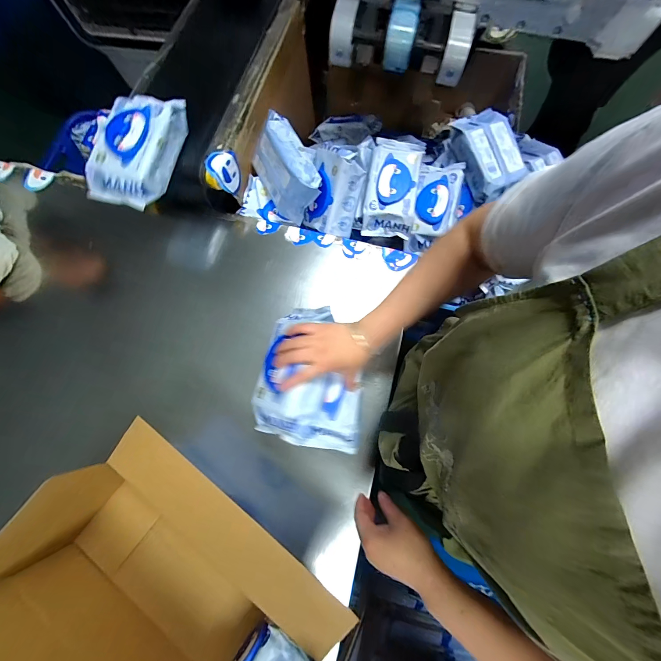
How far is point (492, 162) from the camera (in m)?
0.65
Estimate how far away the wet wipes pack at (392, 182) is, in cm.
65.7
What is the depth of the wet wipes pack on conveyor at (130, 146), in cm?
55.9
